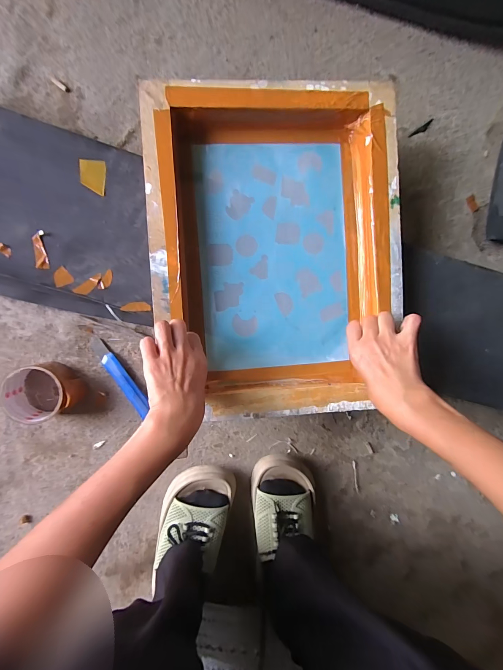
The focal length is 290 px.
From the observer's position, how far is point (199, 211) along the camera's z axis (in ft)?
1.317

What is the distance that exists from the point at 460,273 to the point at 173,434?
446 millimetres

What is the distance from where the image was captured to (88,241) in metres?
0.389

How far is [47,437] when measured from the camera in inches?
18.09

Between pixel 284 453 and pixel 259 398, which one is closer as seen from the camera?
pixel 259 398

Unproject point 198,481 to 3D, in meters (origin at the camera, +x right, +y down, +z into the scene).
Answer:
(-0.083, 0.229, 0.455)

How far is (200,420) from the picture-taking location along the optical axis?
0.312m

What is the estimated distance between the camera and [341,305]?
0.418 meters

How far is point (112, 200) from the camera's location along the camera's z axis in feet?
1.277

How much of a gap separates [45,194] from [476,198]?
65.4 cm

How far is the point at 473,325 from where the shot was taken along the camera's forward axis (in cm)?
43.7

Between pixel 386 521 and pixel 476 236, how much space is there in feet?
1.725

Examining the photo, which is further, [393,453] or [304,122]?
[393,453]

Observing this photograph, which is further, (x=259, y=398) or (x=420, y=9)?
(x=420, y=9)

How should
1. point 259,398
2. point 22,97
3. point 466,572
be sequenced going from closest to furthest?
point 259,398
point 22,97
point 466,572

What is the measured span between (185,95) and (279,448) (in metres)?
0.516

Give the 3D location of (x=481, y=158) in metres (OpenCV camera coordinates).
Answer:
(0.384, -0.294, 0.499)

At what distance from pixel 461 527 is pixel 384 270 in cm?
49.0

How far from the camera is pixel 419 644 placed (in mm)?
206

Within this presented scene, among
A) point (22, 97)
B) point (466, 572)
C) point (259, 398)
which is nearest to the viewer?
point (259, 398)

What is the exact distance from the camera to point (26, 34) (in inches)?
16.88

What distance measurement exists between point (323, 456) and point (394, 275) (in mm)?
319

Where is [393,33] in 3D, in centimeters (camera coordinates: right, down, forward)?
(22.7, -48.0, 47.7)
